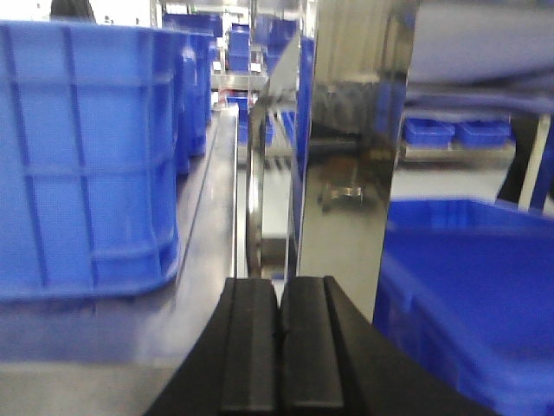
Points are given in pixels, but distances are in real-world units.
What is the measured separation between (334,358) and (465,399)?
1.00 inches

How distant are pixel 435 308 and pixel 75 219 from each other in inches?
9.74

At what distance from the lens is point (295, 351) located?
8.6 centimetres

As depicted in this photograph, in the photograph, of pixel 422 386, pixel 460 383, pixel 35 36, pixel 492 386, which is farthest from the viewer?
pixel 460 383

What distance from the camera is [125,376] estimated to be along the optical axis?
0.704 feet

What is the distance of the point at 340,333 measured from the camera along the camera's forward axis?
8.8 centimetres

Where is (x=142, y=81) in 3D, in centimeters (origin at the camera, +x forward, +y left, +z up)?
(23.2, 7.2, 6.0)

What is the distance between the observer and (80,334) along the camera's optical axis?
9.32 inches

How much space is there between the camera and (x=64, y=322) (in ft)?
0.803

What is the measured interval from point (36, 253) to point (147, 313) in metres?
0.070

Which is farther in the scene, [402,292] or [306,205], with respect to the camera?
[402,292]

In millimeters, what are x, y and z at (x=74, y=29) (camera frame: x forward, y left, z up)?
(214, 100, 81)

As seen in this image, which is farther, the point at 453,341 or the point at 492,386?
the point at 453,341

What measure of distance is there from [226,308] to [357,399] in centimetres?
4.1

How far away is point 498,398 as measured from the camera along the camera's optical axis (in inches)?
9.40

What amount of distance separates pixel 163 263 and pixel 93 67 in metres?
0.126

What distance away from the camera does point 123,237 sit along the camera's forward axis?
0.821 ft

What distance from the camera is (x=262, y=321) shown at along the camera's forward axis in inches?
3.75

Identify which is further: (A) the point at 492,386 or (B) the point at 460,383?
(B) the point at 460,383

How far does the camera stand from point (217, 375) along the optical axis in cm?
7.7

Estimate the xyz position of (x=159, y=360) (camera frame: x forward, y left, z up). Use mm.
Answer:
(221, 60, -86)

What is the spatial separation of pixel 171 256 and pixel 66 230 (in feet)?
0.225

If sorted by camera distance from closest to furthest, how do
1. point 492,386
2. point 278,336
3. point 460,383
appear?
1. point 278,336
2. point 492,386
3. point 460,383
